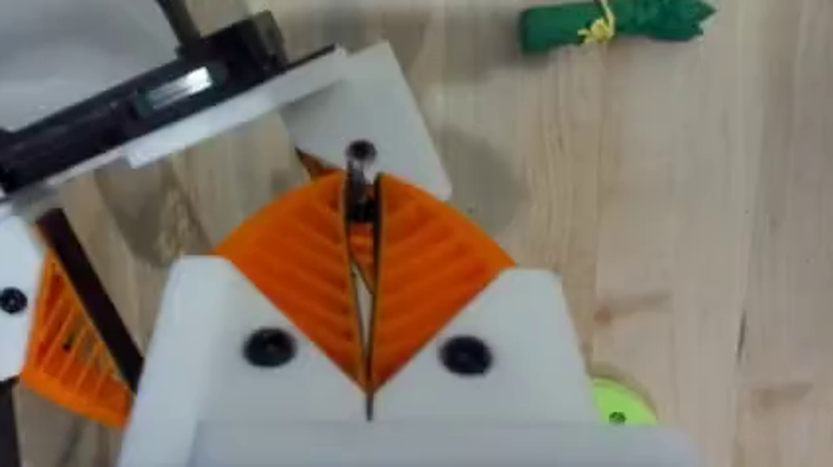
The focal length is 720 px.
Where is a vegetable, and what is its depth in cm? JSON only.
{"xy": [617, 20], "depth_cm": 38.1}
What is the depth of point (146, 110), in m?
0.212
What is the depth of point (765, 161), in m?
0.416
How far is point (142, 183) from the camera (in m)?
0.420
